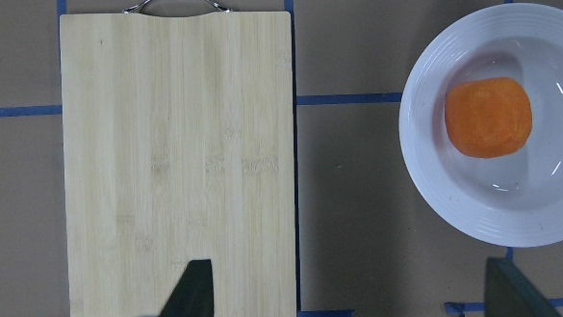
whats the distance to the white round plate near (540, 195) from the gripper fingers
Measure in millimeters.
=> Approx. 412 millimetres
